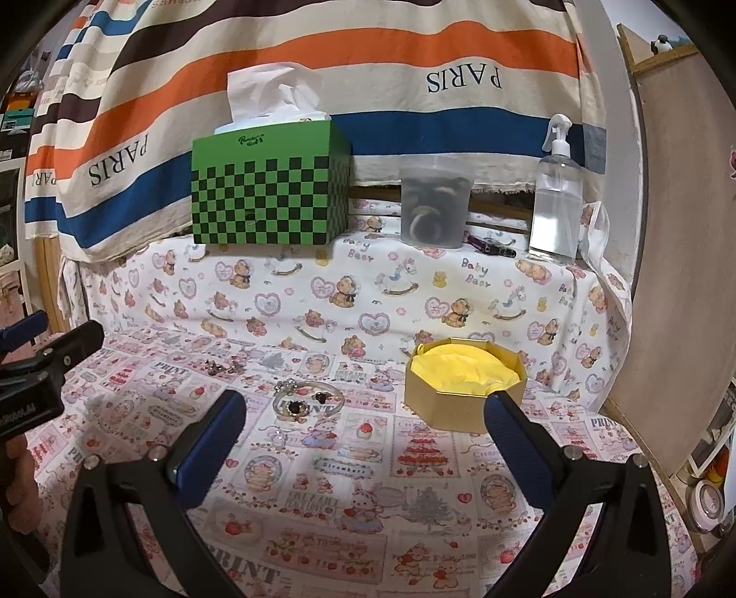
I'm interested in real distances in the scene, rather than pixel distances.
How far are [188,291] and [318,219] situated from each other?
22.5 cm

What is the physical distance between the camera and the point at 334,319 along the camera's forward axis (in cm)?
33.4

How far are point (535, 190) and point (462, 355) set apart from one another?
254mm

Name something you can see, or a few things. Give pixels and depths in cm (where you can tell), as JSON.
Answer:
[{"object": "grey plastic cup", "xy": [431, 206], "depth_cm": 29.3}, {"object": "clear spray bottle", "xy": [553, 197]}, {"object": "green checkered tissue box", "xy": [269, 183], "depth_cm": 26.1}, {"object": "gold octagonal box", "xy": [460, 400], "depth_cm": 21.7}]

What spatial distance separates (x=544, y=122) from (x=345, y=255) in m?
0.352

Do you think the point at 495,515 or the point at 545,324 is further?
the point at 545,324

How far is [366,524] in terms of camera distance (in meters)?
0.143

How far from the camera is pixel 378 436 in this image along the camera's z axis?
0.225m

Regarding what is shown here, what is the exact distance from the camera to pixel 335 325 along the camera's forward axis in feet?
1.109

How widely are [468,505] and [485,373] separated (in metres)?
0.156

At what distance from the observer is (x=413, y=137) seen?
0.339m

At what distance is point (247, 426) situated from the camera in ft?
0.725

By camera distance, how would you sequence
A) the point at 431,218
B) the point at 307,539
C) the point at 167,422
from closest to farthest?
the point at 307,539
the point at 167,422
the point at 431,218

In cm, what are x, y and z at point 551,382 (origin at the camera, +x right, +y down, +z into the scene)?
(24.7, 9.6, 30.6)

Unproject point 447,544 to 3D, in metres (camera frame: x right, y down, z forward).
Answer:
(0.051, 0.147, 0.125)

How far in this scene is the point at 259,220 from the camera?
279mm

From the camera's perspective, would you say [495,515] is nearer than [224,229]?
Yes

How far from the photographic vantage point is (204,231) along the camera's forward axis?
28.9cm
